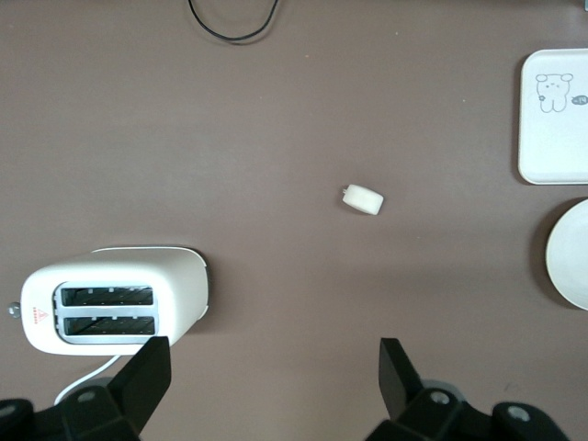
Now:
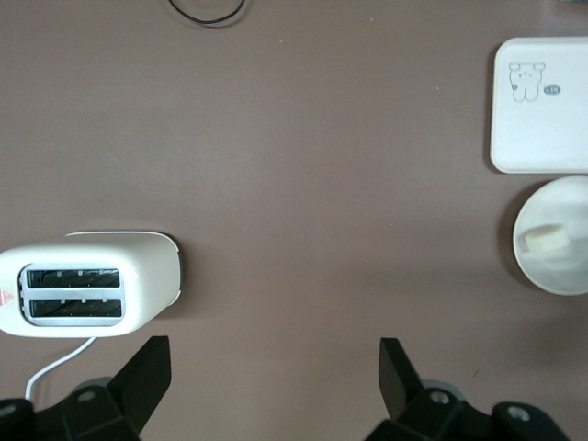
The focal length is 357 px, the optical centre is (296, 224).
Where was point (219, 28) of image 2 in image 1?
[245, 44]
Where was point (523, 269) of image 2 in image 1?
[556, 285]
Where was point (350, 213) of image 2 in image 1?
[377, 226]
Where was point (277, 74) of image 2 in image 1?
[303, 89]
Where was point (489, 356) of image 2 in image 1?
[520, 370]
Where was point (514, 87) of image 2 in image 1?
[542, 98]
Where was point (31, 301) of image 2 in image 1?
[65, 319]
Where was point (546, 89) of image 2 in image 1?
[574, 100]
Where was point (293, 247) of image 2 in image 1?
[320, 261]
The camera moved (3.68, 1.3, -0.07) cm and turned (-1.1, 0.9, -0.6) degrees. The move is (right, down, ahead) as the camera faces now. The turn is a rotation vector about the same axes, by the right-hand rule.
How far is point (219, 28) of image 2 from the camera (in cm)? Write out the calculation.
Same point in image 1: (245, 44)
Lens distortion: small
With the camera's turn undone = (245, 44) rotated by (1.1, -0.9, 0.6) degrees = (241, 34)
Parallax in x = 241 - 219 = 22 px
Pixels from centre = 241 - 296 = -55 px
Depth = (focal length · move right - pixels from centre · move ahead) / parallax = (357 · 3.68 - (-55) · (-0.07)) / 22 = (1313.76 - 3.85) / 22 = 1309.91 / 22 = 59.5 cm
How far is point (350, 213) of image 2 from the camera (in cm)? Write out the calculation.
Same point in image 1: (377, 226)
Lens distortion: small
With the camera's turn undone = (377, 226) rotated by (1.1, -0.9, 0.6) degrees = (371, 220)
Parallax in x = 371 - 350 = 21 px
Pixels from centre = 371 - 296 = 75 px
Depth = (focal length · move right - pixels from centre · move ahead) / parallax = (357 · 3.68 - 75 · (-0.07)) / 21 = (1313.76 - (-5.25)) / 21 = 1319.01 / 21 = 62.8 cm
